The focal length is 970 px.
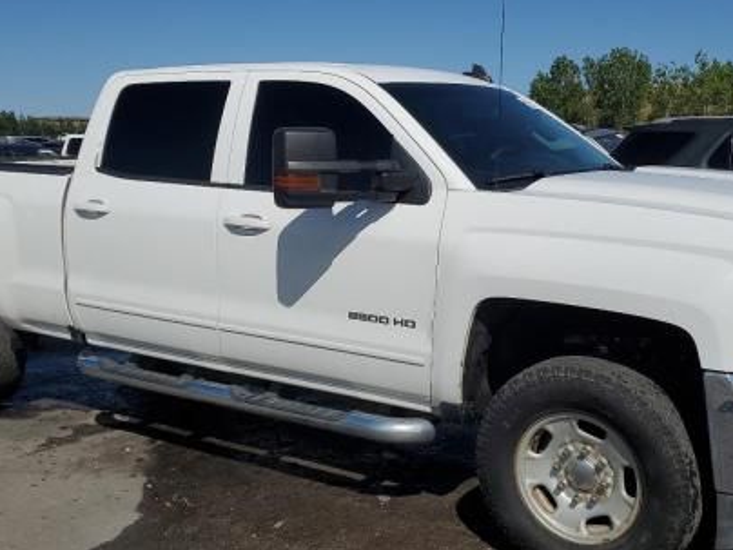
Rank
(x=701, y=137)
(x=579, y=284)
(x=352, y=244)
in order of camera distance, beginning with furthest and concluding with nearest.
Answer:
(x=701, y=137) > (x=352, y=244) > (x=579, y=284)

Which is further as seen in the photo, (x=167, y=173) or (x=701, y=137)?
(x=701, y=137)

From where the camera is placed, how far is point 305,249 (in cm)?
426

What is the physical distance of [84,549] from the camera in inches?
162

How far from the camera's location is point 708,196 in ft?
11.7

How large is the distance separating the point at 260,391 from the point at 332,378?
0.49m

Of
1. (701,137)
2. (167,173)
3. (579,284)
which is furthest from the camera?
(701,137)

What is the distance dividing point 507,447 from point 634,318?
2.30 ft

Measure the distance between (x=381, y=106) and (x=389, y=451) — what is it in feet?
6.69

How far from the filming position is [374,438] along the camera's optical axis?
157 inches

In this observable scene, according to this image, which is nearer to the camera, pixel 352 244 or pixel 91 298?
pixel 352 244

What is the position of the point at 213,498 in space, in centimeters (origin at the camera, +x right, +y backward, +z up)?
(-73, -466, -107)

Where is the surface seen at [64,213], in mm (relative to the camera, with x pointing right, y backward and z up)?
(-1607, -5239, 328)

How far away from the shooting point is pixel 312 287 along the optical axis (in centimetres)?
425

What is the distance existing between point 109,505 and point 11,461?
37.3 inches

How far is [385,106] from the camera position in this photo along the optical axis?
13.9 feet

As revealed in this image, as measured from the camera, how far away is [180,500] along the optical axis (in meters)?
4.65

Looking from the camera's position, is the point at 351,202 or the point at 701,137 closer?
the point at 351,202

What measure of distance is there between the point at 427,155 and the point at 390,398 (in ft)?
3.42

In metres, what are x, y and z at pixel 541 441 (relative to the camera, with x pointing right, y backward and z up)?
(0.69, -3.78, -0.66)

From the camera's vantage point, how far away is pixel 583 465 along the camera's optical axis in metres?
3.63

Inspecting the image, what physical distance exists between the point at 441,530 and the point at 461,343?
3.14ft

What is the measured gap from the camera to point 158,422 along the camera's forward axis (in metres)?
5.93
